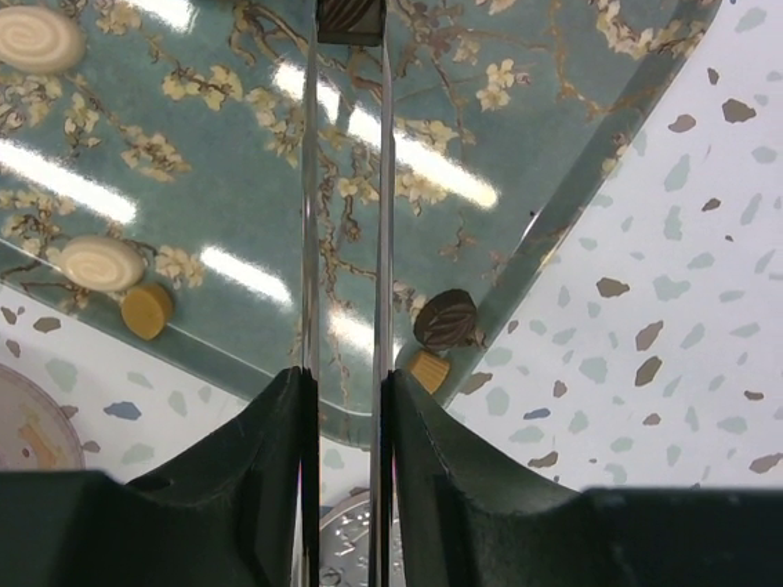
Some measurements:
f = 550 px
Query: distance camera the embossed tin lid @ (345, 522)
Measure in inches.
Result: 13
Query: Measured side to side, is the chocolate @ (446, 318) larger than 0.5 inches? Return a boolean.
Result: true
